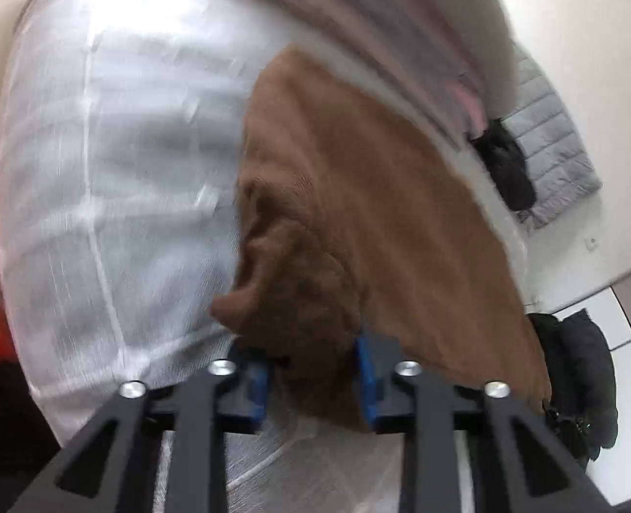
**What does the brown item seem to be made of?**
Soft fabric

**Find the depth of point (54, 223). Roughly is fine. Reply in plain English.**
Depth: 106 millimetres.

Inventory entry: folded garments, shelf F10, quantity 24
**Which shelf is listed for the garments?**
Shelf F10

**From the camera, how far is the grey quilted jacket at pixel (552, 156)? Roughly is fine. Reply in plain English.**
Somewhere near 1415 millimetres.

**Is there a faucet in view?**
No, there is no faucet in view.

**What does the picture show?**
A black two-fingered gripper is at a piece of brown cloth lying on a pale surface covered in clear plastic, with more fabric items and a white wall behind.

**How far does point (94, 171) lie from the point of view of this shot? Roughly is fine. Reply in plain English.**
Close to 127 millimetres.

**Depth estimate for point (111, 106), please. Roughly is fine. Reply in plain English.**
Roughly 141 millimetres.

